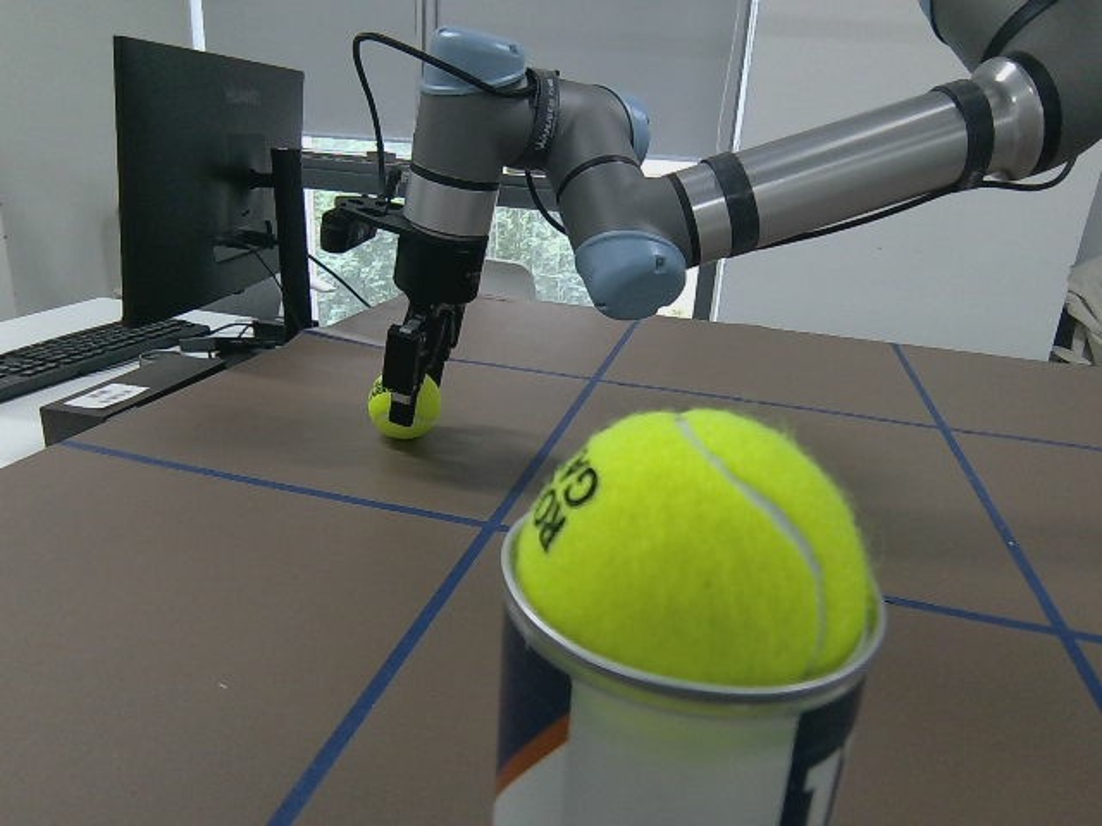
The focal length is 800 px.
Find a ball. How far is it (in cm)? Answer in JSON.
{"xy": [691, 549], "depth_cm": 13.3}
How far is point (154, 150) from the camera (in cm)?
90.0
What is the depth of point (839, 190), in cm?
59.3
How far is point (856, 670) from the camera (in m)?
0.135
